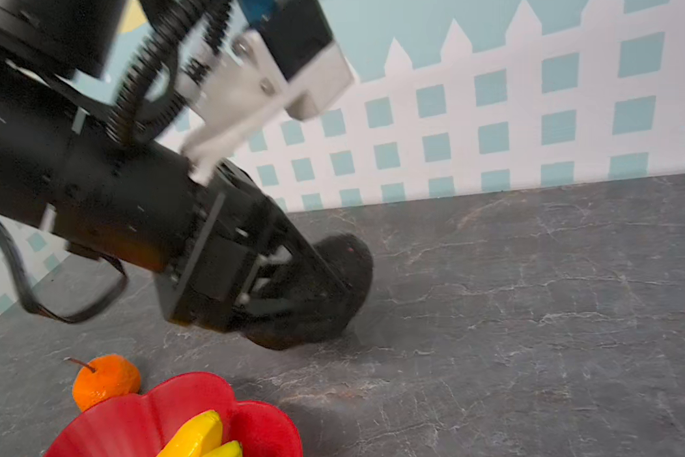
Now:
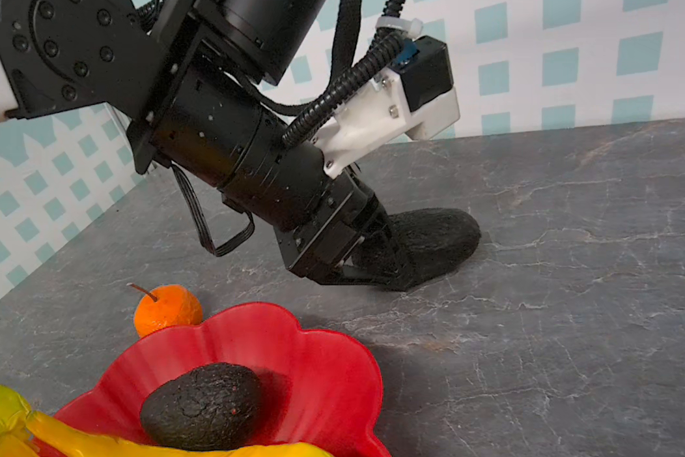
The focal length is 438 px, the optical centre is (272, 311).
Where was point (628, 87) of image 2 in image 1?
[491, 162]
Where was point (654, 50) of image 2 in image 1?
[506, 134]
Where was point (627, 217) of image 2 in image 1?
[492, 272]
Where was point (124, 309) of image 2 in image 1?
[62, 380]
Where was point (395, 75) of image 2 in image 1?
moved
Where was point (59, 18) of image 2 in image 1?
moved
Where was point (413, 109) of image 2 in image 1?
moved
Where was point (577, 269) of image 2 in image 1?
[457, 318]
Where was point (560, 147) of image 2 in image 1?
[442, 213]
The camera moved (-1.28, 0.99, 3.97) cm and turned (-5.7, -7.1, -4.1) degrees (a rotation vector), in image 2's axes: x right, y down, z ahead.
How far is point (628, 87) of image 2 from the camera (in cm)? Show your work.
In image 1: (491, 162)
Lens distortion: small, but non-square pixels can throw off triangulation
Estimated depth ≈ 41.1 cm
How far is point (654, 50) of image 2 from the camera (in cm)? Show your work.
In image 1: (506, 134)
Lens distortion: small, but non-square pixels can throw off triangulation
Estimated depth ≈ 38.5 cm
